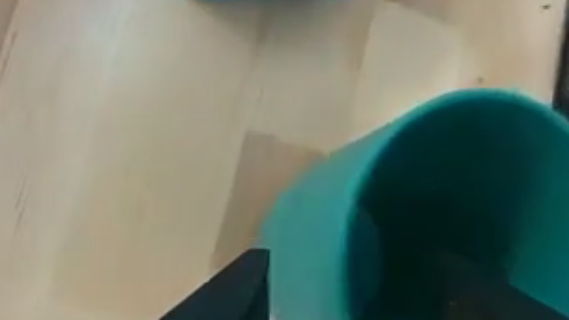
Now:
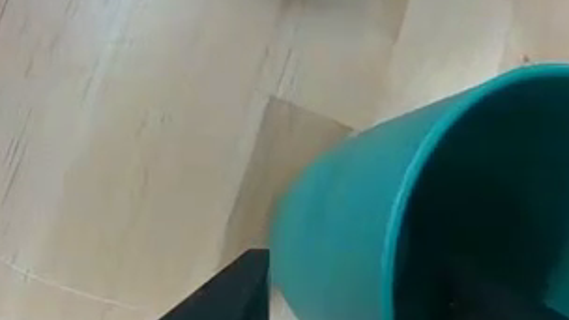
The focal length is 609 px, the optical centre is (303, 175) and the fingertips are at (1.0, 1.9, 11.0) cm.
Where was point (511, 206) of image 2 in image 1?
[463, 215]
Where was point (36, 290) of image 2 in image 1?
[47, 319]
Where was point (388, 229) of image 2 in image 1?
[338, 245]
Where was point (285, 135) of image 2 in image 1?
[262, 165]
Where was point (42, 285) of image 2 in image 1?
[51, 313]
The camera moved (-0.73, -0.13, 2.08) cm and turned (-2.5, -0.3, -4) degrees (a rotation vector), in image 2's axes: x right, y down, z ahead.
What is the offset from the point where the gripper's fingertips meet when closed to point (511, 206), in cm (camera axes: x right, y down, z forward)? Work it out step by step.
Same point in image 1: (463, 215)
Lens distortion: small
Without the rotation = (463, 215) rotated by (2.5, 0.3, 4) degrees = (464, 200)
Disparity in x = 464 - 511 = -47 px
Pixels from centre = 464 - 303 = 161 px
Depth = (focal length * move right - pixels from centre * move ahead) / disparity = (609 * (-0.73) - 161 * 2.08) / (-47) = (-444.57 - 334.88) / (-47) = -779.45 / (-47) = 16.6 cm
Right of the camera = (x - centre x) * depth / focal length = (511 - 303) * 16.6 / 609 = 5.7 cm
Down from the camera = (y - centre y) * depth / focal length = (206 - 175) * 16.6 / 609 = 0.8 cm
From the fingertips = (right, down, depth) - fingertips = (5.7, 0.8, 16.6) - (1.0, 1.9, 11.0) = (4.7, -1.1, 5.6) cm
If I closed now, would that point be between the fingertips? no
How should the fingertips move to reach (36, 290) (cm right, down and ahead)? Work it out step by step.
Same point in image 1: (47, 319)
Lens distortion: small
Without the rotation = (47, 319) rotated by (2.5, 0.3, 4) degrees = (45, 273)
Disparity in y = 273 - 290 = -17 px
Pixels from centre = 273 - 175 = 98 px
Depth = (focal length * move down - pixels from centre * move ahead) / disparity = (609 * (-0.13) - 98 * 2.08) / (-17) = (-79.17 - 203.84) / (-17) = -283.01 / (-17) = 16.6 cm
Right of the camera = (x - centre x) * depth / focal length = (36 - 303) * 16.6 / 609 = -7.3 cm
Down from the camera = (y - centre y) * depth / focal length = (290 - 175) * 16.6 / 609 = 3.1 cm
From the fingertips = (right, down, depth) - fingertips = (-7.3, 3.1, 16.6) - (1.0, 1.9, 11.0) = (-8.3, 1.2, 5.6) cm
If I closed now, would that point be between the fingertips? no
